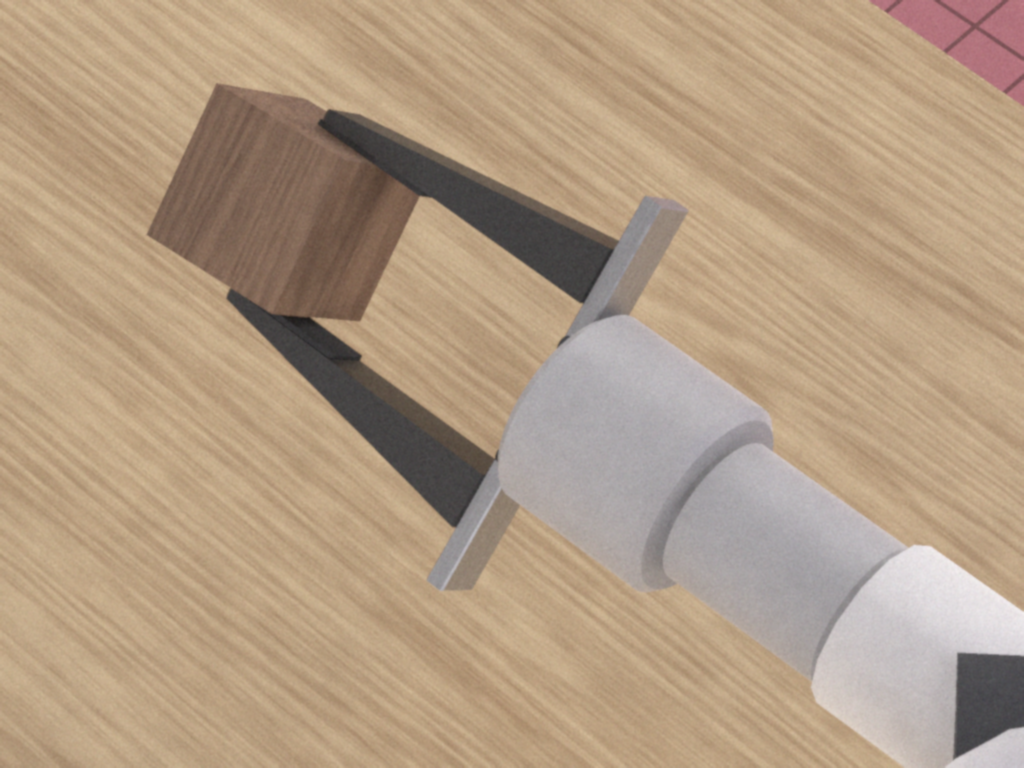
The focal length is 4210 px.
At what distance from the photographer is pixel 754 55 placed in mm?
1312

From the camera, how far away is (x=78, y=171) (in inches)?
50.98

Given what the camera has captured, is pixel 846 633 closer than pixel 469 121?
Yes

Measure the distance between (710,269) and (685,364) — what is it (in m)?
0.168

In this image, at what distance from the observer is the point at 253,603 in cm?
119.8

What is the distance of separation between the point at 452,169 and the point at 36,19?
0.820ft

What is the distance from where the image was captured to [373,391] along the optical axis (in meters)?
1.140

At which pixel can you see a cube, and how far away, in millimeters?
[282,207], 1137 millimeters

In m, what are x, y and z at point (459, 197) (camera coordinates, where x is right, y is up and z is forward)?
(-0.014, 0.050, 1.127)

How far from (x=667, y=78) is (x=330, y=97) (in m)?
0.105

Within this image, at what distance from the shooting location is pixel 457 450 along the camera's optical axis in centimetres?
112.9

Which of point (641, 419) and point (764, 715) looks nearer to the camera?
point (641, 419)

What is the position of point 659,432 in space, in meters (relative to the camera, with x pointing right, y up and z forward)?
(0.038, -0.012, 1.079)

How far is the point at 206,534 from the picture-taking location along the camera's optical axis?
121.3cm

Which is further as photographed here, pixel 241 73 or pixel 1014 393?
pixel 241 73

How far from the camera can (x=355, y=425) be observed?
1.140 m

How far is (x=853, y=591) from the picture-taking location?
105.8 centimetres
